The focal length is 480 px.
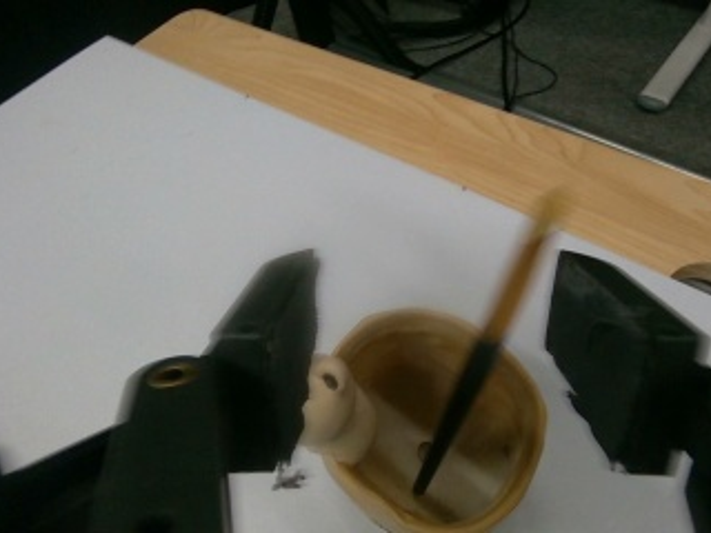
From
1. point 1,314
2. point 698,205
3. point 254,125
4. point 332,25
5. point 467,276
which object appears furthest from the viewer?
point 332,25

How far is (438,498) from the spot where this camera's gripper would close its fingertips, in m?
0.133

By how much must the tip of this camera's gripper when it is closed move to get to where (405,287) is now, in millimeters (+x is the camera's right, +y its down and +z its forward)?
(12, 5, 157)

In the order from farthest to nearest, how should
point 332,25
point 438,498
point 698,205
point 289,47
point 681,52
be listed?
point 332,25 > point 681,52 > point 289,47 > point 698,205 > point 438,498

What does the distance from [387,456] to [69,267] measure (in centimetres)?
23.6

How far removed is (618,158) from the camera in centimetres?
31.7

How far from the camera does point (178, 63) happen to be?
0.469 m

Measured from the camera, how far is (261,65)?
0.447 m

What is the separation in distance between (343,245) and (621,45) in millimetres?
1390

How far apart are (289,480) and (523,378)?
125 millimetres

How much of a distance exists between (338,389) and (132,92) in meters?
0.382

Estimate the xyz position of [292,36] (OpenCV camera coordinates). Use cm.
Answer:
(-20.5, -75.3, 159.0)

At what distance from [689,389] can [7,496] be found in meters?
0.088

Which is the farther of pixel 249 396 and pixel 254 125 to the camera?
pixel 254 125

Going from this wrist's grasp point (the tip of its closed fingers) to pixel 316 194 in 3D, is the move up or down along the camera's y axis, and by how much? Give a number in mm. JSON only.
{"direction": "up", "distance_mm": 54}

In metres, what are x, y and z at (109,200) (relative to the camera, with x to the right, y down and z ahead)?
(-0.171, -0.046, 0.347)

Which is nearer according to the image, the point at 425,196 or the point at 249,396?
the point at 249,396

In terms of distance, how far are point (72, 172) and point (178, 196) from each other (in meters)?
0.098

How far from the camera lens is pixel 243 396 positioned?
7.5 cm

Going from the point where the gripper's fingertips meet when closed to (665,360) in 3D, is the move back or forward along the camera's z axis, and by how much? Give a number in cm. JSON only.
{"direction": "back", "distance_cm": 4.6}

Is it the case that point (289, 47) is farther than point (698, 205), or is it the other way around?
point (289, 47)

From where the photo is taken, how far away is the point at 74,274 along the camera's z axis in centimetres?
31.5

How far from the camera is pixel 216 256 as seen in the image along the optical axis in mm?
304

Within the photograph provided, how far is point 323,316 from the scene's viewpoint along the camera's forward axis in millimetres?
267

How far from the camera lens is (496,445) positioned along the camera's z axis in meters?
0.205

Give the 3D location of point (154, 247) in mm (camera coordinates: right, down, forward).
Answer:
(-128, -12, 316)

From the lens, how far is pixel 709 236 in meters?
0.273
